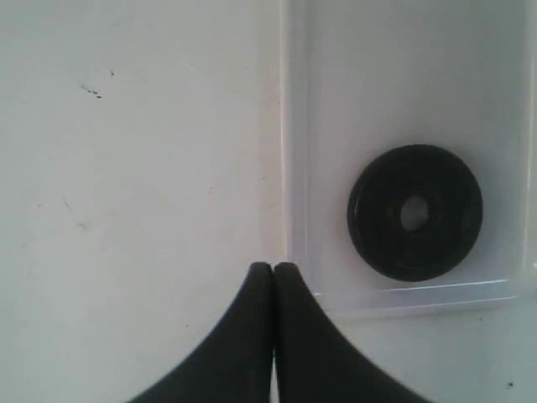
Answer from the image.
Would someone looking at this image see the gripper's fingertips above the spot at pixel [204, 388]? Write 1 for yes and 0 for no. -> 1.
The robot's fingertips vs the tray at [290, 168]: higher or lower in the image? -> The robot's fingertips are lower in the image.
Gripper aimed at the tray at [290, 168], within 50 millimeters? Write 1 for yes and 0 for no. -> 1
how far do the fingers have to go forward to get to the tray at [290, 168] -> Projected onto the approach axis, the distance from the fingertips to the tray at [290, 168] comes to 0.16 meters.
